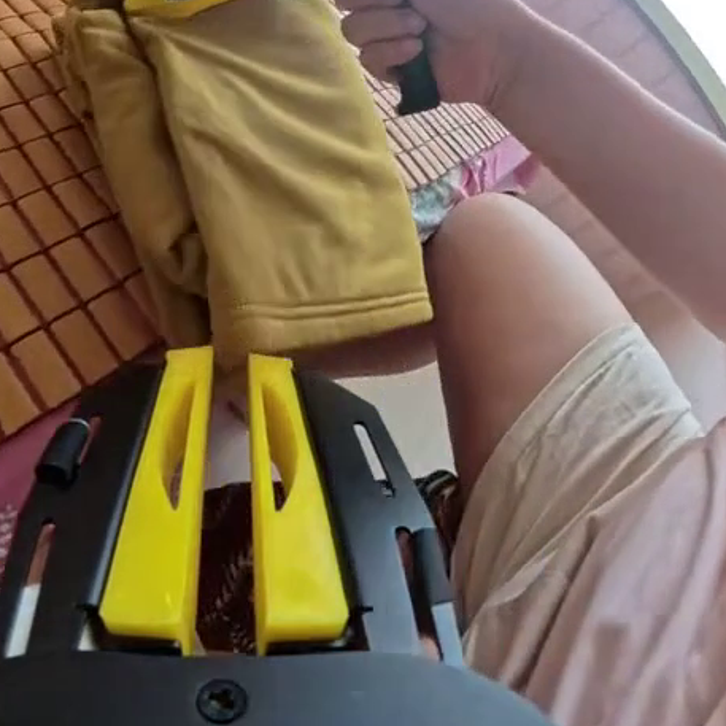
How far is the knee at pixel x=504, y=272 from the spot at pixel x=267, y=679?
A: 37.9 cm B: 22.1 cm C: 12.8 cm D: 65.0 cm
A
From where the camera sits, does the spot at pixel x=458, y=378 lie nearer than the spot at pixel x=267, y=679?
A: Yes B: No
B
Estimate the camera's range to the spot at pixel x=159, y=275.
A: 20.7 cm B: 57.6 cm C: 34.5 cm
A
How far would I have to move to get from the spot at pixel x=458, y=378 to the spot at pixel x=59, y=127 in a straight line?
A: 35.1 cm B: 20.2 cm
A
How far away from the viewer does the knee at pixel x=504, y=272 sit?
A: 158.1 cm B: 98.5 cm C: 38.3 cm D: 61.4 cm
C
Range to the spot at pixel x=59, y=127?
A: 11.8 cm B: 60.3 cm C: 35.0 cm D: 20.3 cm
D
